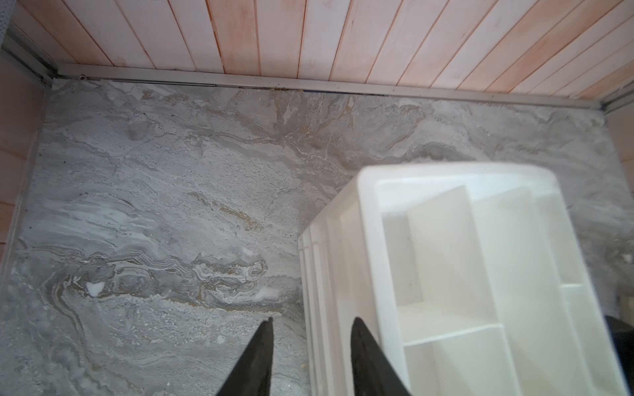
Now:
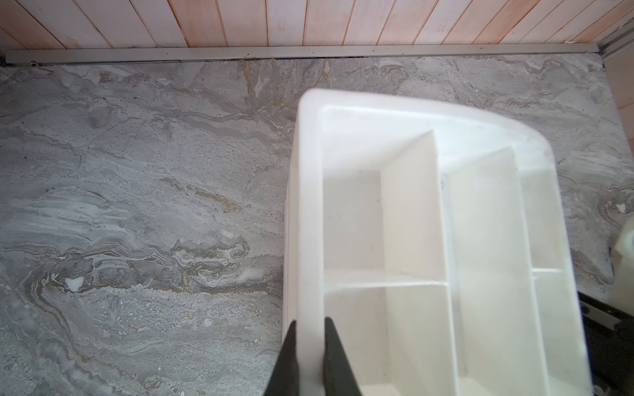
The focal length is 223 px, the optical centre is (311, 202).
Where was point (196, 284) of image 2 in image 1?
[213, 299]
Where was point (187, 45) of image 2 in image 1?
[224, 71]
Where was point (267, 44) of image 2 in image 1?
[297, 76]
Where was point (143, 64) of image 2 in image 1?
[183, 85]
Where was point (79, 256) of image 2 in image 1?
[102, 262]
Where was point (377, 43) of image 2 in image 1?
[397, 84]
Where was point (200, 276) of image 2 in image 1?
[217, 291]
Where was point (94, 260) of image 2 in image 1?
[117, 267]
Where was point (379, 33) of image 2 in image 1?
[400, 76]
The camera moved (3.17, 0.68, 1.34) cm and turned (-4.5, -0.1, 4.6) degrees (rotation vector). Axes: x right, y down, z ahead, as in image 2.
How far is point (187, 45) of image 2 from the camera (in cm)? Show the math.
In image 1: (224, 71)
Lens distortion: small, but non-square pixels can throw off triangulation
Estimated depth ~ 37.1 cm
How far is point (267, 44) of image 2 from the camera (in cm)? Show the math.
In image 1: (297, 76)
Lens distortion: small, but non-square pixels can throw off triangulation
Estimated depth ~ 39.1 cm
